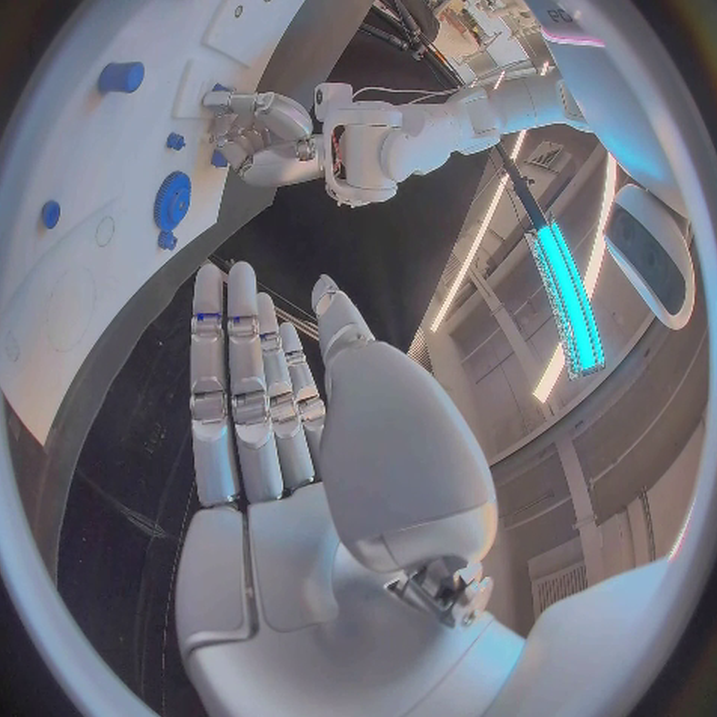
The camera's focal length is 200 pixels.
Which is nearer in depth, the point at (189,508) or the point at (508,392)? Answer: point at (189,508)
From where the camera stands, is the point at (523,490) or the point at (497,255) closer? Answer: point at (523,490)
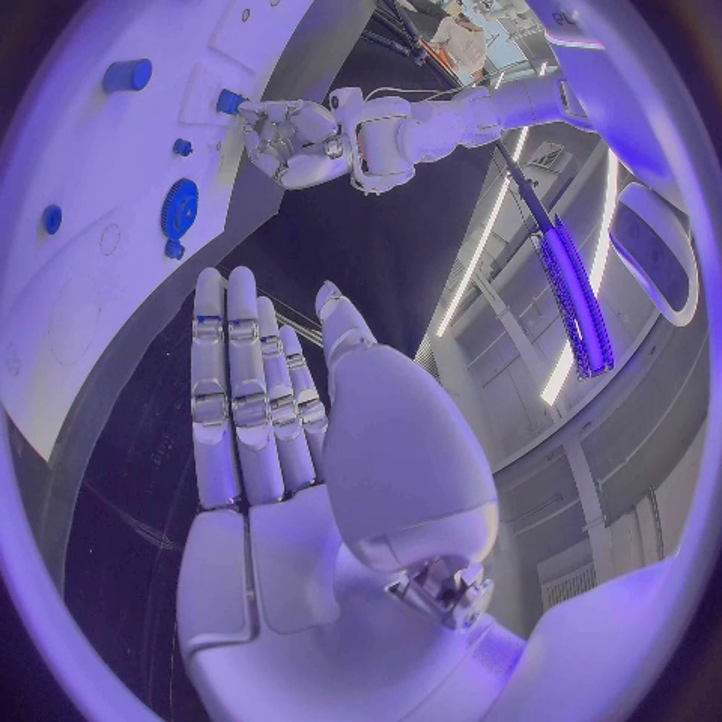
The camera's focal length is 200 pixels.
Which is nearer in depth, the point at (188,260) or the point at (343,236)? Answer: point at (188,260)
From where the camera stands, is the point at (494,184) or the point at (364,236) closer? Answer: point at (364,236)
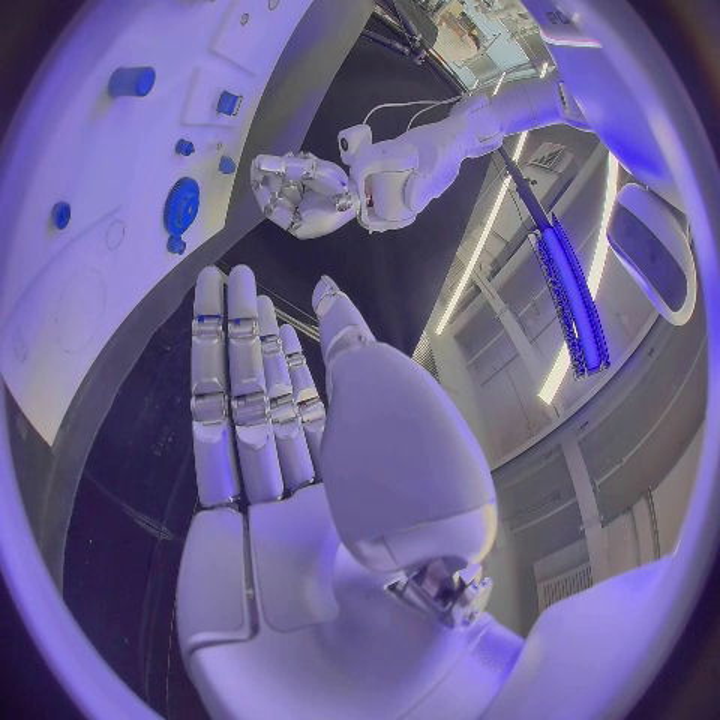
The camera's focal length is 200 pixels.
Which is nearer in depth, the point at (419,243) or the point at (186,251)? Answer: point at (186,251)
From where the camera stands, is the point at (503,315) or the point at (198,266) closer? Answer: point at (198,266)
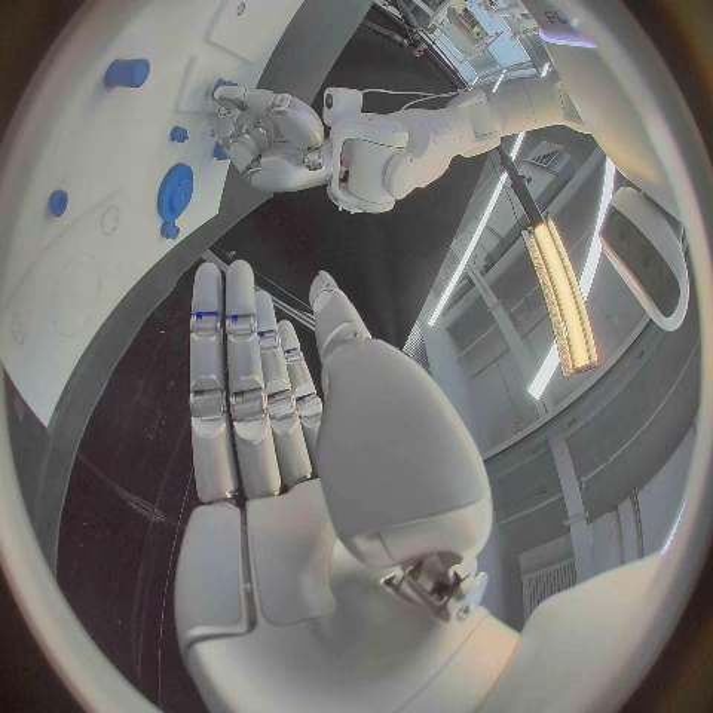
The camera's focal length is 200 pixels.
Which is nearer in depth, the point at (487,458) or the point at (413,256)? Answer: point at (413,256)
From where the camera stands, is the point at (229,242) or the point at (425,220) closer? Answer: point at (229,242)
